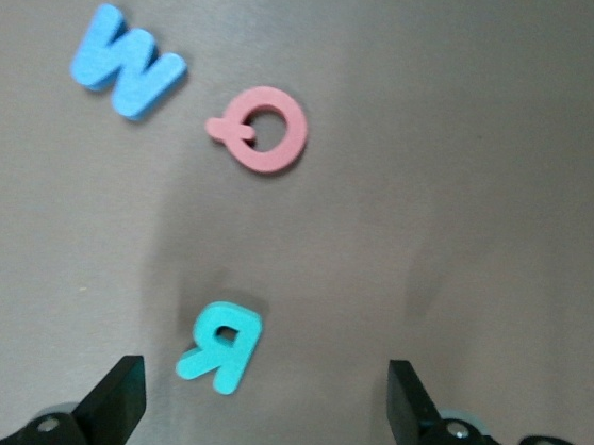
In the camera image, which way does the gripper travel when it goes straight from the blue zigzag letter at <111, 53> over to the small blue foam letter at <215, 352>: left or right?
right

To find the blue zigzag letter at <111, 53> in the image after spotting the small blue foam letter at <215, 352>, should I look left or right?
left

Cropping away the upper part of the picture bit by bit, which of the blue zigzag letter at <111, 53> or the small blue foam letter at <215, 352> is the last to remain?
the small blue foam letter

